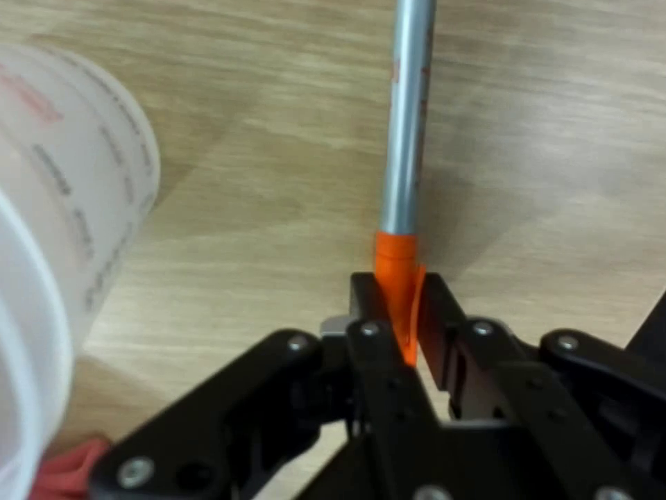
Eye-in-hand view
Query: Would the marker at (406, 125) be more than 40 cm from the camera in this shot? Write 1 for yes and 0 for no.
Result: 0
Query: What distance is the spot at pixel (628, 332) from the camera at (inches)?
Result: 8.0 in
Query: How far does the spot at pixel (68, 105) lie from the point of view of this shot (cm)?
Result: 10.3 cm
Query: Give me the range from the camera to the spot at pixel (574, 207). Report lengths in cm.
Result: 17.8 cm
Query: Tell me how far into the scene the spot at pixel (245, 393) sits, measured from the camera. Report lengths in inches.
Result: 4.0 in
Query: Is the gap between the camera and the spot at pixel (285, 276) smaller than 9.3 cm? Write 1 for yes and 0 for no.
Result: 0
